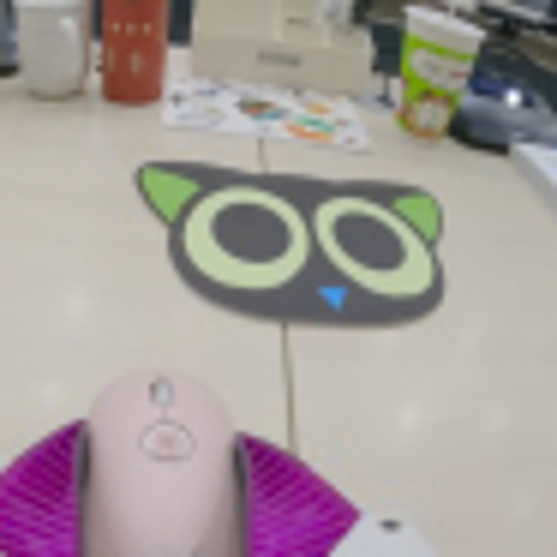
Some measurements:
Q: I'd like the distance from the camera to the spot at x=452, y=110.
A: Around 51.5 cm.
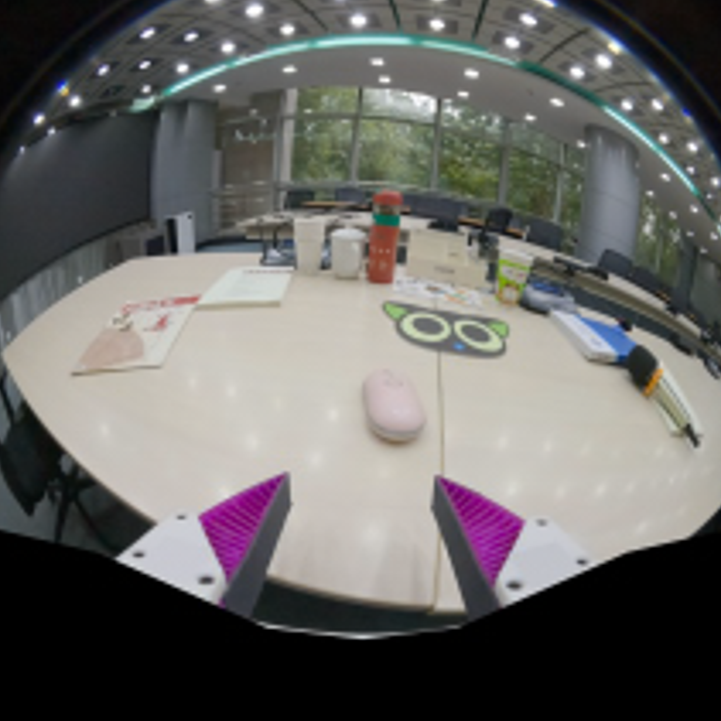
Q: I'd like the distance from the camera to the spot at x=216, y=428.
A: Around 27.7 cm.
